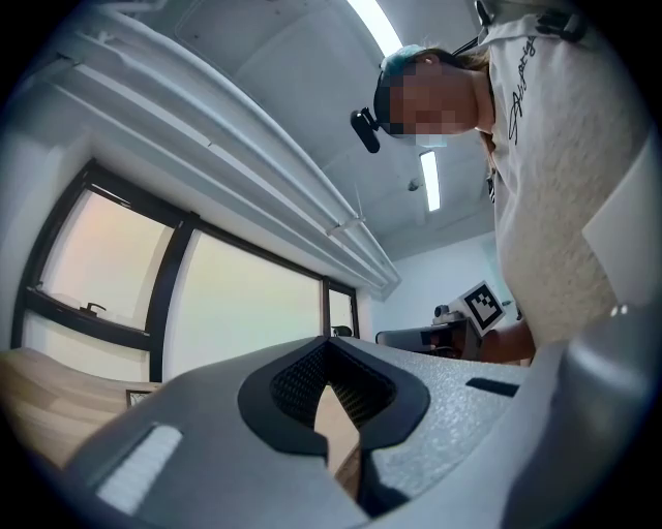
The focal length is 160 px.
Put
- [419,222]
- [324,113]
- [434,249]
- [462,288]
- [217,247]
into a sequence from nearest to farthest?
[217,247] < [324,113] < [462,288] < [434,249] < [419,222]

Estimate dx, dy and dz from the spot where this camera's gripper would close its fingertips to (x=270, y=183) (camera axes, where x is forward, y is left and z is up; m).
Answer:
(0.899, 0.414, 0.585)

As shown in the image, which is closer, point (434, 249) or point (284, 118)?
point (284, 118)

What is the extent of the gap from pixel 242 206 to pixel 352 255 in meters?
1.50

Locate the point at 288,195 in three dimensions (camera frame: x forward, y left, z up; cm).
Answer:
(113.0, 30.6, 48.0)

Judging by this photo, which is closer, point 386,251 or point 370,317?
point 370,317

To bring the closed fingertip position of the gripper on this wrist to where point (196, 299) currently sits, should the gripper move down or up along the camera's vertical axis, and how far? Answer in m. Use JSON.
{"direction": "down", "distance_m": 0.229}

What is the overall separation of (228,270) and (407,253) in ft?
11.64

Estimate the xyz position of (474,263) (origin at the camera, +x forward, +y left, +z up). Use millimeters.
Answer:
(2511, -2965, -110)

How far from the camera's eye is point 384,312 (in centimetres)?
320.8

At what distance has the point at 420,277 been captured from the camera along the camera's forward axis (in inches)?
121.88

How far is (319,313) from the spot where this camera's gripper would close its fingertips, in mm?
1937

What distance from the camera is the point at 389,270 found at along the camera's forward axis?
2.74m

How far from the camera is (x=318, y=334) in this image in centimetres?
179.9

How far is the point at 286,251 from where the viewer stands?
151.2 centimetres

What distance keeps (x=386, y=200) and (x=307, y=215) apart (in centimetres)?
220.6

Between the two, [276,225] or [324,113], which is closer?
[276,225]

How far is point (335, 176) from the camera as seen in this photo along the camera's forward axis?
7.846ft

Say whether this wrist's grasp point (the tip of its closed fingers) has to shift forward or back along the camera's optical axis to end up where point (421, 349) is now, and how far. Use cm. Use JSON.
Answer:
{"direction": "forward", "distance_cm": 7.4}

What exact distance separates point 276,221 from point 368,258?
1432mm

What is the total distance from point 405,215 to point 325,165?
7.293 feet

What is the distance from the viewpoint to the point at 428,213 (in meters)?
3.28

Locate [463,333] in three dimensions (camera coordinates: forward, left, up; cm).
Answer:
(16.7, -19.0, -10.5)

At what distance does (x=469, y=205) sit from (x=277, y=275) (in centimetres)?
437.7

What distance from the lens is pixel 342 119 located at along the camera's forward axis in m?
1.60

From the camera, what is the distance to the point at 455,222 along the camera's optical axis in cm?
302.0

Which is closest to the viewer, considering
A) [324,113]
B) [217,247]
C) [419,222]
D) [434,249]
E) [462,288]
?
[217,247]
